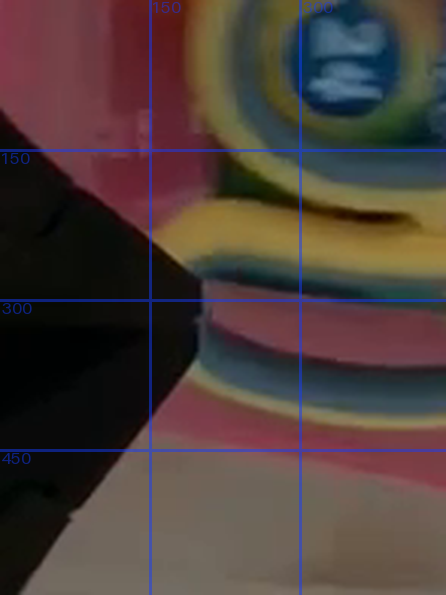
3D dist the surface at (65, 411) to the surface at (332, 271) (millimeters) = 63
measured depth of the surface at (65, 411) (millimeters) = 76
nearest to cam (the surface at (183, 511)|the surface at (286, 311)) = surface at (286, 311)
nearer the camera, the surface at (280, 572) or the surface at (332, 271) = surface at (332, 271)
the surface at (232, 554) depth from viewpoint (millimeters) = 207
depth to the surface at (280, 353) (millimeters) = 149
